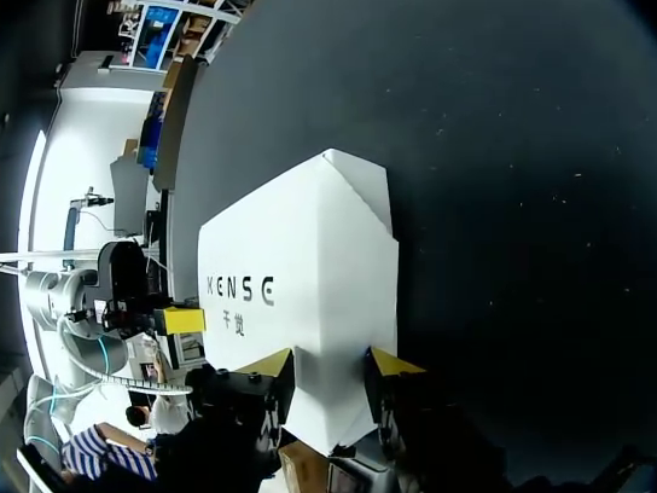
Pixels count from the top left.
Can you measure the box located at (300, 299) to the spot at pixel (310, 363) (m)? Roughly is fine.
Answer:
Roughly 0.03 metres in a straight line.
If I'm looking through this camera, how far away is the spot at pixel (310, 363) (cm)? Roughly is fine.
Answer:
10 centimetres or so.
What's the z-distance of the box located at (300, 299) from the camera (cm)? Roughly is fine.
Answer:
It's about 11 centimetres away.
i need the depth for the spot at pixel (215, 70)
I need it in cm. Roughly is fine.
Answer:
It's roughly 45 centimetres from the lens.
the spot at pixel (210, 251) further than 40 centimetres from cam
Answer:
No.
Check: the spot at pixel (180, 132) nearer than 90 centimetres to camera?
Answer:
No.
